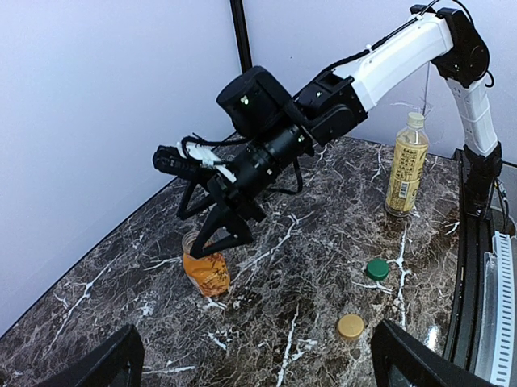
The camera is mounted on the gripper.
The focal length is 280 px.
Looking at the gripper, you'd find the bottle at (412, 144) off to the right in this shot.
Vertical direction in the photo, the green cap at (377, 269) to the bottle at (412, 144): up.
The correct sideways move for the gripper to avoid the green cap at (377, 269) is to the left.
